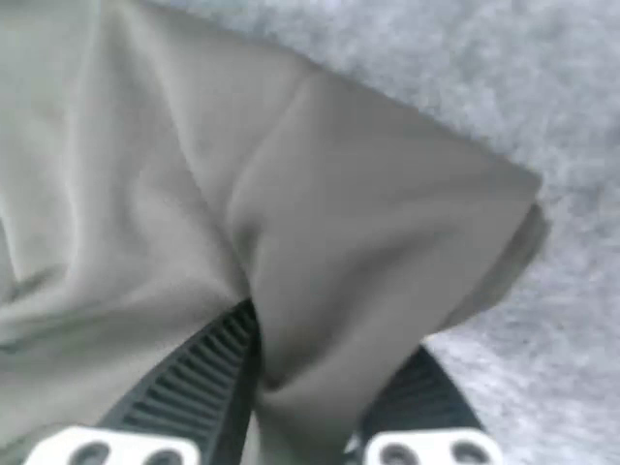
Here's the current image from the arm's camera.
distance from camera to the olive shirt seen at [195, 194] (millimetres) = 137
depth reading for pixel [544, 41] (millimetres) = 98
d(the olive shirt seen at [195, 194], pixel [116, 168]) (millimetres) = 27
